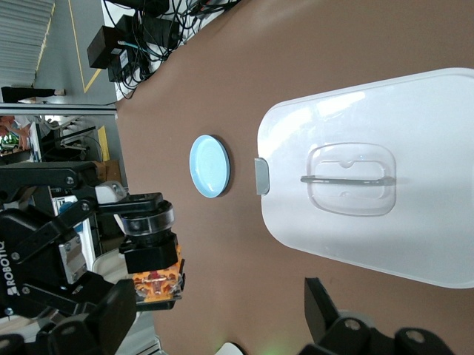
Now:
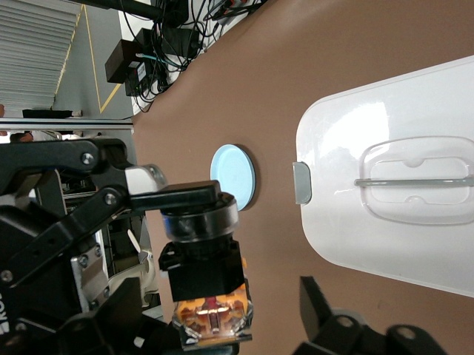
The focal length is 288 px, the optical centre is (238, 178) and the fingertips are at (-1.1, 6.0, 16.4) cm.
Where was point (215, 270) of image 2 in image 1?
[155, 254]
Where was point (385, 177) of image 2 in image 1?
[325, 175]
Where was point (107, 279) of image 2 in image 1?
[85, 258]
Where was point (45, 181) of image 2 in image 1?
[39, 190]
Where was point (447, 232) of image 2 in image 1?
[368, 222]
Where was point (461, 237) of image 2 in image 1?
[378, 226]
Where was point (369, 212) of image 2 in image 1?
[313, 203]
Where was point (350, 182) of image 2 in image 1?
[299, 178]
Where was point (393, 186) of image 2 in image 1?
[330, 183]
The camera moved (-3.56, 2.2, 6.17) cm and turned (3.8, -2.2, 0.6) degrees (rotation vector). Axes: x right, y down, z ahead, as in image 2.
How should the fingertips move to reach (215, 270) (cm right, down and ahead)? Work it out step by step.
Match in image 1: (155, 254)
Lens distortion: small
Corrected for the turn = (155, 254) rotated by (-3.8, 2.2, -0.6) degrees = (166, 275)
Parallax in x = 166 - 215 = -49 px
Pixels from centre = 166 - 238 = -72 px
Depth = (focal length * move right - pixels from centre * move ahead) / parallax = (288 * (-3.56) - (-72) * 6.17) / (-49) = (-1025.28 - (-444.24)) / (-49) = -581.04 / (-49) = 11.9 cm
Right of the camera = (x - centre x) * depth / focal length = (215 - 238) * 11.9 / 288 = -1.0 cm
Down from the camera = (y - centre y) * depth / focal length = (270 - 178) * 11.9 / 288 = 3.8 cm
From the fingertips = (right, down, depth) - fingertips = (-1.0, 3.8, 11.9) - (-1.1, 6.0, 16.4) = (0.1, -2.2, -4.5) cm
Would closing now pinch that exact spot? no
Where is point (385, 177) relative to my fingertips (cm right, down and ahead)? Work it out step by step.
Match in image 1: (325, 175)
Lens distortion: small
Corrected for the turn = (325, 175) rotated by (-3.8, 2.2, -0.6) degrees = (337, 193)
Parallax in x = 337 - 385 = -48 px
Pixels from centre = 337 - 238 = 99 px
Depth = (focal length * move right - pixels from centre * move ahead) / parallax = (288 * (-3.56) - 99 * 6.17) / (-48) = (-1025.28 - 610.83) / (-48) = -1636.11 / (-48) = 34.1 cm
Right of the camera ≈ 17.5 cm
Down from the camera ≈ -0.2 cm
From the fingertips = (right, down, depth) - fingertips = (17.5, -0.2, 34.1) - (-1.1, 6.0, 16.4) = (18.6, -6.2, 17.7) cm
Would closing now pinch that exact spot? no
